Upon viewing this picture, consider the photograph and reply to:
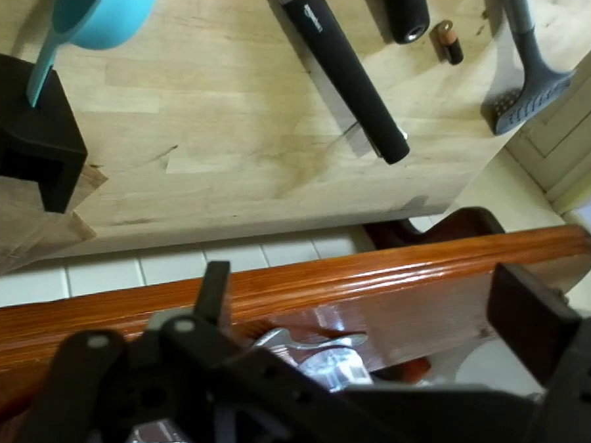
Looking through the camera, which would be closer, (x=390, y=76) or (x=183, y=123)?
(x=183, y=123)

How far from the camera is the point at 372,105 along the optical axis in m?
0.421

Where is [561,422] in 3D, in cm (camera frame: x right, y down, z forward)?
(4.2, 3.2, 7.8)

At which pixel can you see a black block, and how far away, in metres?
(28, 130), 0.237 metres

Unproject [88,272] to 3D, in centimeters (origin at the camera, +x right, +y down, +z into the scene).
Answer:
(-22.0, 5.4, 49.9)

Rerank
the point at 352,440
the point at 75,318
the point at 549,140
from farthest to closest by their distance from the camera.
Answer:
the point at 549,140, the point at 75,318, the point at 352,440

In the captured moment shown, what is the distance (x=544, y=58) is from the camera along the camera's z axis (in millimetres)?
512

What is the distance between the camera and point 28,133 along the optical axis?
23.6 cm

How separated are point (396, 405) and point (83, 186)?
361 mm

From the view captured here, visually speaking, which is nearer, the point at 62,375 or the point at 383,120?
the point at 62,375

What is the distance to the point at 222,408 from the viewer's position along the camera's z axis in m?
0.093

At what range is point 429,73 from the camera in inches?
18.12

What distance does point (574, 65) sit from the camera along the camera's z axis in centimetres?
54.6

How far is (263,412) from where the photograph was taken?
0.082 meters

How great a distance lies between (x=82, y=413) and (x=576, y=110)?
54.04 inches

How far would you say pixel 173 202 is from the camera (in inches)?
18.06

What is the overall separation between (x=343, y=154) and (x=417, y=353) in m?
0.324

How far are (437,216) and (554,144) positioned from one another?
2.226 ft
